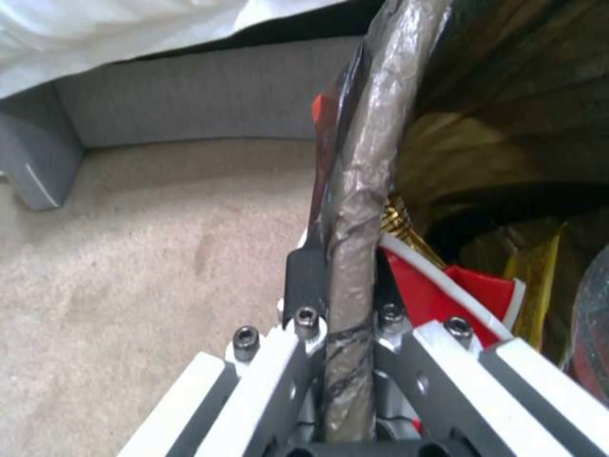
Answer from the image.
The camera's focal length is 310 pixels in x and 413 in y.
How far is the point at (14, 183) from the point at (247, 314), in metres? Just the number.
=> 0.479
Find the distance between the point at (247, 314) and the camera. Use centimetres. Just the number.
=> 47.5
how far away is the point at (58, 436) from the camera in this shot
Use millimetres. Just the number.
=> 382
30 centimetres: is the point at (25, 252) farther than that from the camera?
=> Yes
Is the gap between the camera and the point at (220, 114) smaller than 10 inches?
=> No
